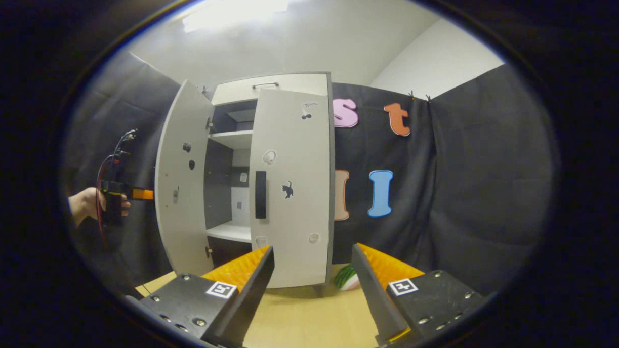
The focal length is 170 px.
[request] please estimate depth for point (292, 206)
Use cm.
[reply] 50.0 cm
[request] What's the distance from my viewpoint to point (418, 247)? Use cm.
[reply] 88.4 cm
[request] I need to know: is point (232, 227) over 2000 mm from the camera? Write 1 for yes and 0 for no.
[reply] 0
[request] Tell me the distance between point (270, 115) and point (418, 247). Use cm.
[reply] 131.0 cm
